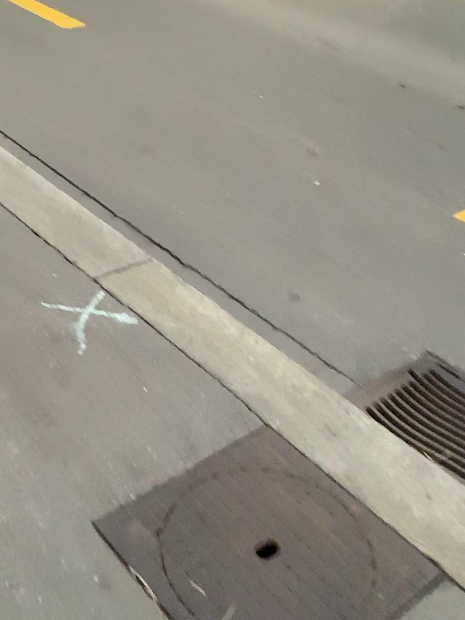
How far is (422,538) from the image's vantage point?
178 cm

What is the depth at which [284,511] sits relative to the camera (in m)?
1.78

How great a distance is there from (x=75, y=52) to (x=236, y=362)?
9.73 feet

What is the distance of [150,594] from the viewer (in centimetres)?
156

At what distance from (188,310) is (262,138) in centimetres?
154

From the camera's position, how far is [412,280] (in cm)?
278

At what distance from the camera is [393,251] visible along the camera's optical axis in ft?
9.61

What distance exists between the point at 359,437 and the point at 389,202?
58.0 inches

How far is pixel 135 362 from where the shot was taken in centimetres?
214

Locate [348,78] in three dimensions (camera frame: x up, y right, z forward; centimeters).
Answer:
(130, 66, 445)

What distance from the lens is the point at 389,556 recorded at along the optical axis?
1.71 m

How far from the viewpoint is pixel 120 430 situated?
1911mm

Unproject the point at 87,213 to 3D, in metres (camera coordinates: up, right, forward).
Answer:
(0.35, -0.53, 2.85)

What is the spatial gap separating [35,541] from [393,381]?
46.4 inches

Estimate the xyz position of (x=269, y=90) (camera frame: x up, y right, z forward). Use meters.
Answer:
(1.18, 0.20, 4.20)

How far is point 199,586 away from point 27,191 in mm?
1767

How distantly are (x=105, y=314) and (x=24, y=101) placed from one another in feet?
6.31

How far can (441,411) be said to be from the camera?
228 centimetres
